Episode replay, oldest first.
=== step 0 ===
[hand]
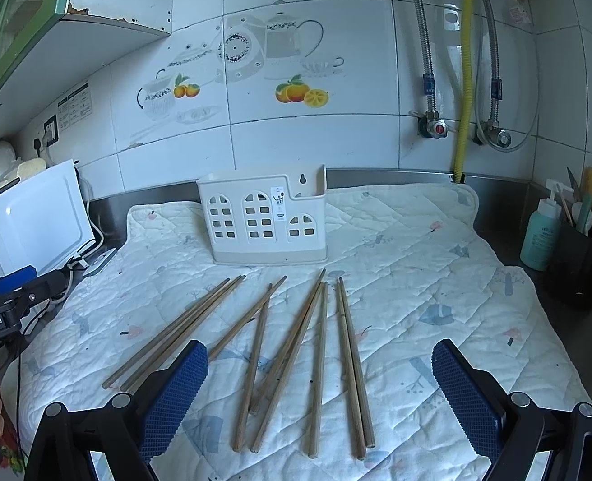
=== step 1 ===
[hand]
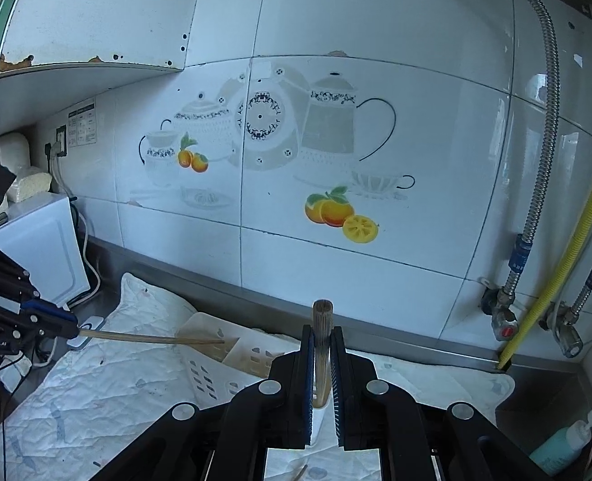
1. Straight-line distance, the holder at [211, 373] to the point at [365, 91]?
37.6 cm
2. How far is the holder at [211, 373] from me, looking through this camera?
28.7 cm
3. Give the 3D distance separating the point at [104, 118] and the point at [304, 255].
51.7 cm
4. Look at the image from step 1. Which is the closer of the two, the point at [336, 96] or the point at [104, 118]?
the point at [336, 96]
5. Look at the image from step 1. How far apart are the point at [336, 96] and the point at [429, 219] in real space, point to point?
19.0 cm
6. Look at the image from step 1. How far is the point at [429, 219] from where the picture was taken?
31.4 cm
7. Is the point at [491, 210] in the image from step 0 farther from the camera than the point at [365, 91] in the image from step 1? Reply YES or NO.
YES
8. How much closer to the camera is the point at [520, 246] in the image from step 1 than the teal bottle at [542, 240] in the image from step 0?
8.0 cm
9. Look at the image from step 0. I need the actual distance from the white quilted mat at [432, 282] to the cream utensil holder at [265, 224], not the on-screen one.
25.4 cm
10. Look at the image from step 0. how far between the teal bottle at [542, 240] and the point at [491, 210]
16.0 cm
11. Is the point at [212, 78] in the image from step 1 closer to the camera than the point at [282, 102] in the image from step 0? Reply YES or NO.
YES
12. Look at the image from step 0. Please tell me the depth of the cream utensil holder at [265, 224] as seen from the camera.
40.9 cm
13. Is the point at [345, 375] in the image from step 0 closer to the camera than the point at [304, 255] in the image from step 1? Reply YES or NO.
YES
